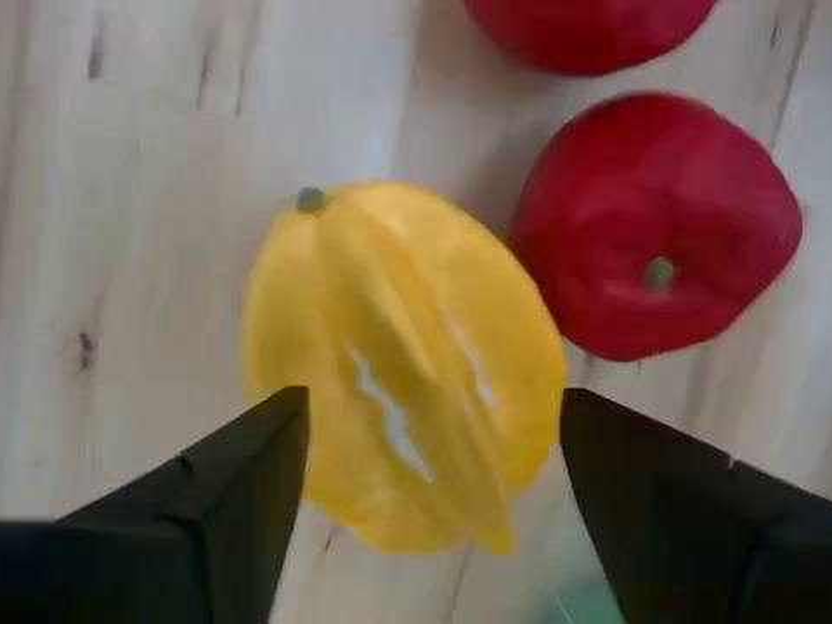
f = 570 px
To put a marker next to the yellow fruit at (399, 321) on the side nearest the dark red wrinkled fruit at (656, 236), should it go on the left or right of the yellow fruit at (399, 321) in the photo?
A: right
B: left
A
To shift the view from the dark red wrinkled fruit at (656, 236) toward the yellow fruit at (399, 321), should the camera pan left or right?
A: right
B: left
B
